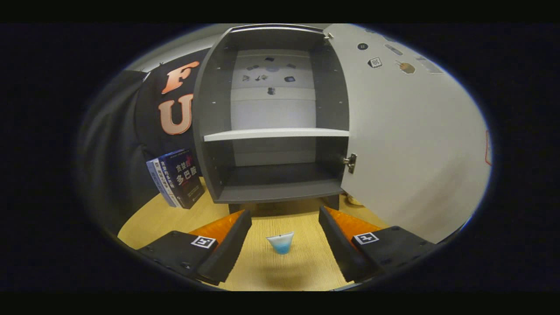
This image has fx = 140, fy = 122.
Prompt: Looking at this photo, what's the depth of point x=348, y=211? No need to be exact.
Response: 47 cm

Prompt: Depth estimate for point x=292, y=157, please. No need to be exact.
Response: 72 cm

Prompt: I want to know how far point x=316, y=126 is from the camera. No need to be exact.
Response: 65 cm

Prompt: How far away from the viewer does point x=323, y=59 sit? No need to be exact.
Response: 42 cm

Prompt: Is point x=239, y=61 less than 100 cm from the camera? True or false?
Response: true

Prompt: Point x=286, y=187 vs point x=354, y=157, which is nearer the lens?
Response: point x=354, y=157

